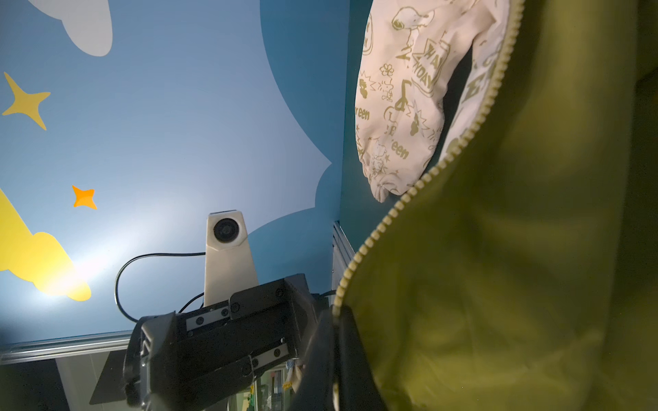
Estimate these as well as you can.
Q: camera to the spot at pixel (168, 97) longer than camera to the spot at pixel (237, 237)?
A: yes
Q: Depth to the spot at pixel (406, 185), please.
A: 26.9 cm
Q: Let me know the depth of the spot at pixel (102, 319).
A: 63.0 cm
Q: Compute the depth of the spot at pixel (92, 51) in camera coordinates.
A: 49.1 cm
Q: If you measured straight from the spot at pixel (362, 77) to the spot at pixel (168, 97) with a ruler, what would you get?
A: 50.4 cm
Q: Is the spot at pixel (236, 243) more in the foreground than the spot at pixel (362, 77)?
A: yes
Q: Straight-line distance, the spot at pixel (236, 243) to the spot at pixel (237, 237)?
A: 0.5 cm
